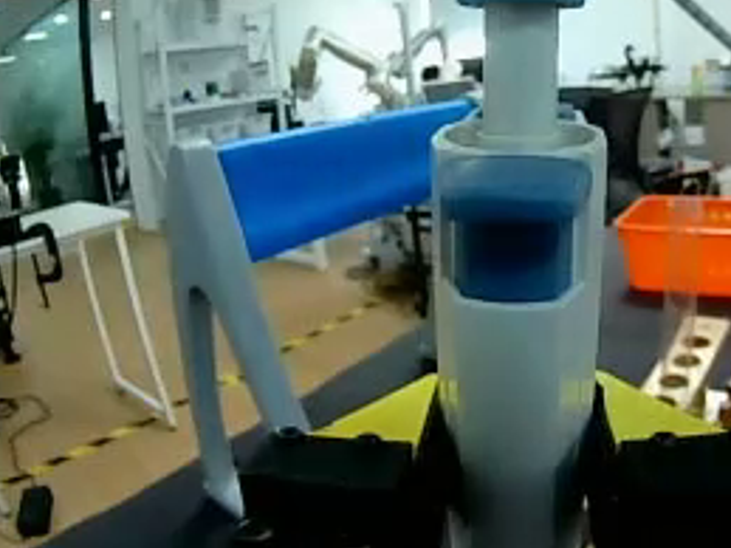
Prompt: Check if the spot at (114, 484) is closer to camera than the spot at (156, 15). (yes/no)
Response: Yes.

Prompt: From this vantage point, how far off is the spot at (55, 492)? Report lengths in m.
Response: 1.64

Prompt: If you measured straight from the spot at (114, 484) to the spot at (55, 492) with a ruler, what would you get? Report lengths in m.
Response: 0.22

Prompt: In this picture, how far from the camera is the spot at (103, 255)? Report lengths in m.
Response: 4.27

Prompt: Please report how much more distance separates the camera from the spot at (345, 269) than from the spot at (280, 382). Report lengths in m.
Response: 3.07

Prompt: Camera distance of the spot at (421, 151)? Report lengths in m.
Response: 0.44

